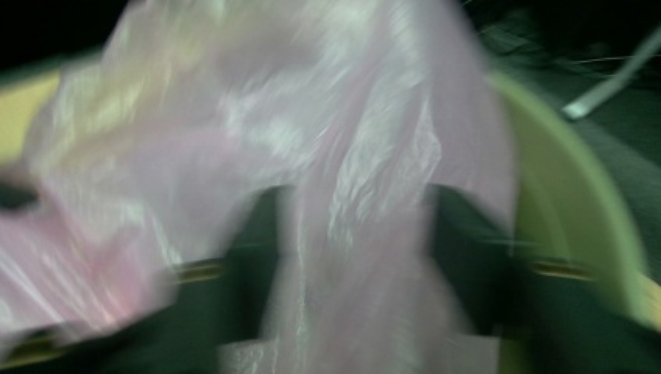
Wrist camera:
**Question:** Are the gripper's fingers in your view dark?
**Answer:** Yes, they're dark.

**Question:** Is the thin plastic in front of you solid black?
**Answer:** No, it's translucent pale pink.

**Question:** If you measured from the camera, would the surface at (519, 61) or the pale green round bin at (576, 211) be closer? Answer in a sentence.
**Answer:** Of the surface at (519, 61) and the pale green round bin at (576, 211), the lower depth value goes to the pale green round bin at (576, 211).

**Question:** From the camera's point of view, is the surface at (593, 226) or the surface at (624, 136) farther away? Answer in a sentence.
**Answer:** Depth comparison of the surface at (624, 136) and the surface at (593, 226): the farther is the surface at (624, 136).

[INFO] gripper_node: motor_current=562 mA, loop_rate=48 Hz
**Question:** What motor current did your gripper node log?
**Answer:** 562 mA

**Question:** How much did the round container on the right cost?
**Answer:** I can't tell its price from a photo.

